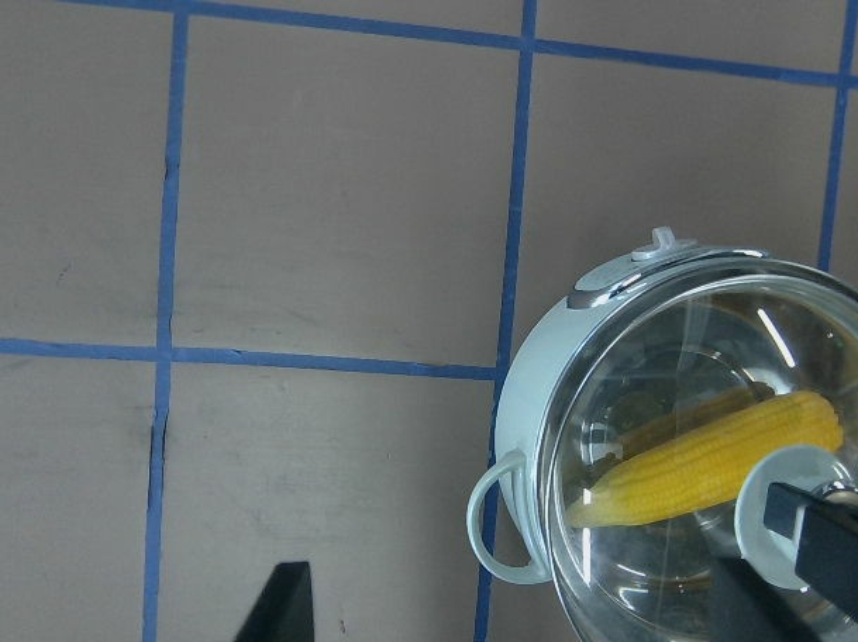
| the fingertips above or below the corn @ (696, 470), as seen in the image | below |
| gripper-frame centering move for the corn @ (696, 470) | right 14 cm, down 5 cm |
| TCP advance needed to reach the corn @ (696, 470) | 23 cm |
